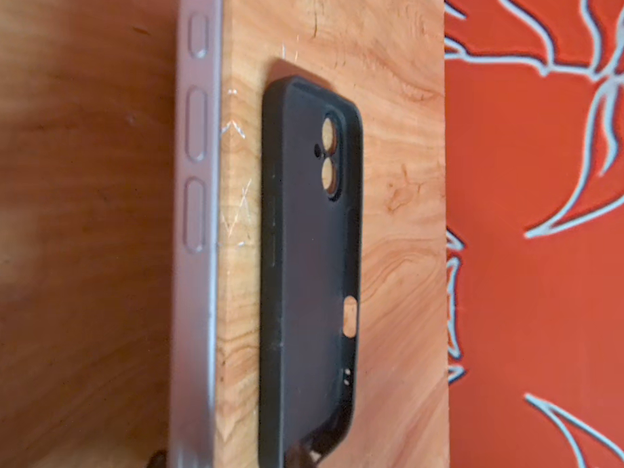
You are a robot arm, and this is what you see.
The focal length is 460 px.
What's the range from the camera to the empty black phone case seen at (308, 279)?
~20.2 centimeters.
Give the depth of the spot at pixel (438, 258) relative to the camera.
~45.2 centimeters.
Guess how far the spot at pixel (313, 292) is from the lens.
~20.7 centimeters.
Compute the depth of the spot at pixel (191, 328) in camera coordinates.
~7.2 centimeters.
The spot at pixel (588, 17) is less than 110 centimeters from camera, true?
Yes.
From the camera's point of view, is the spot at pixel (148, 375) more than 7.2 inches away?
No.
